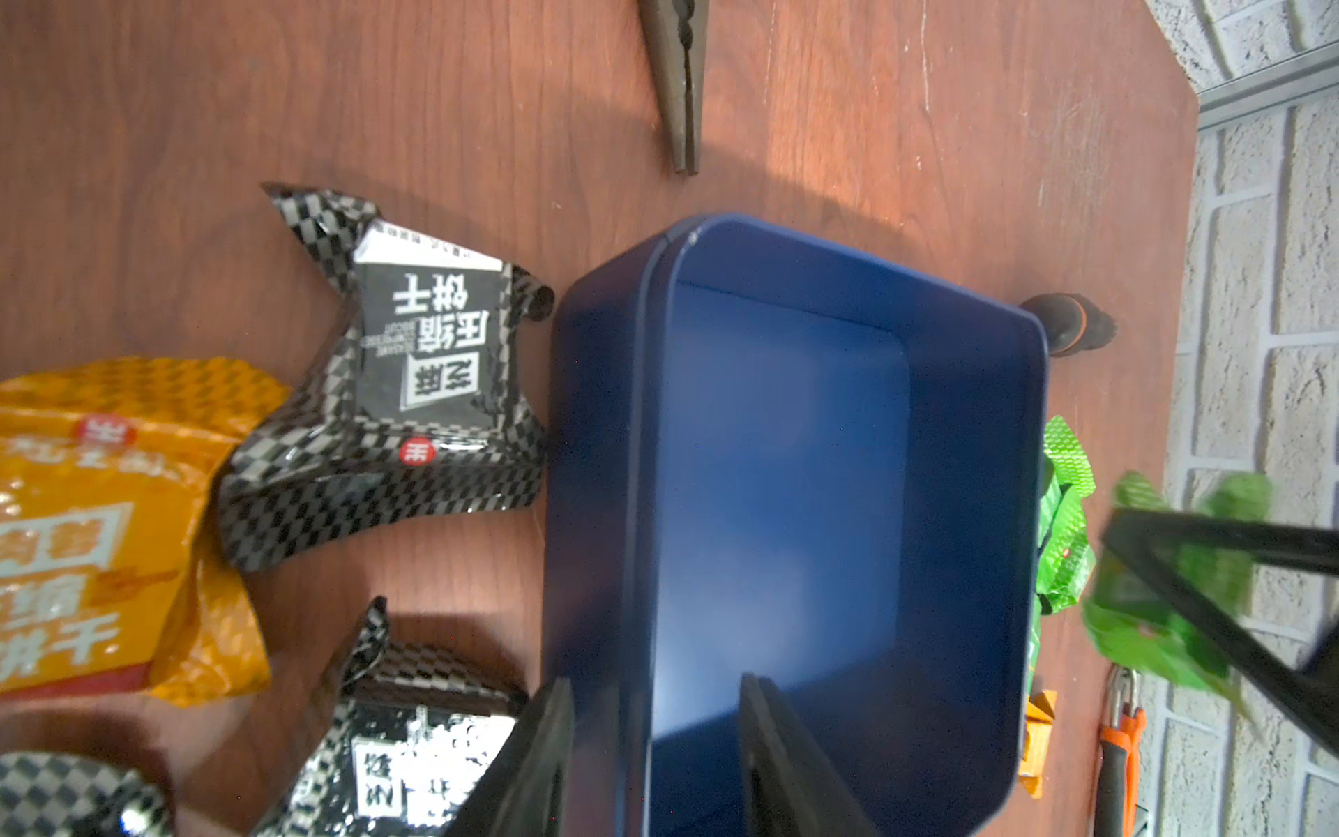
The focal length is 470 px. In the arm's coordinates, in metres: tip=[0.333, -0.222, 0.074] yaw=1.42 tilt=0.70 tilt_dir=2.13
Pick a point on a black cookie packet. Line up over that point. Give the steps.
Black cookie packet: at (406, 431)
Going straight down, the gripper lands at: (646, 678)
Offset right in the picture ≈ -0.043 m
Offset up in the picture ≈ 0.049 m
Picture right, in the arm's axes = (cos(yaw), sin(yaw)) = (cos(1.42), sin(1.42)) = (0.150, 0.989)
Picture up, in the arm's axes = (-sin(yaw), cos(yaw)) = (-0.989, 0.150)
Move = offset right × picture right + offset up × picture up = -0.043 × (0.150, 0.989) + 0.049 × (-0.989, 0.150) = (-0.055, -0.035) m
Goal = tip + move = (0.333, -0.222) + (-0.055, -0.035) = (0.278, -0.257) m
Distance to move = √((-0.055)² + (-0.035)²) = 0.065 m
Already lined up (within 0.02 m)? 0.065 ≥ 0.02, so no
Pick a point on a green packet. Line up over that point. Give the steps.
Green packet: at (1141, 635)
Going straight down, the gripper lands at: (646, 678)
Offset right in the picture ≈ 0.209 m
Offset up in the picture ≈ -0.032 m (measured in the arm's xy plane; from this camera angle, the point appears above the landing spot)
Picture right, in the arm's axes = (cos(yaw), sin(yaw)) = (cos(1.42), sin(1.42)) = (0.150, 0.989)
Picture up, in the arm's axes = (-sin(yaw), cos(yaw)) = (-0.989, 0.150)
Move = offset right × picture right + offset up × picture up = 0.209 × (0.150, 0.989) + (-0.032) × (-0.989, 0.150) = (0.063, 0.202) m
Goal = tip + move = (0.333, -0.222) + (0.063, 0.202) = (0.396, -0.020) m
Distance to move = √(0.063² + 0.202²) = 0.212 m
Already lined up (within 0.02 m)? 0.212 ≥ 0.02, so no
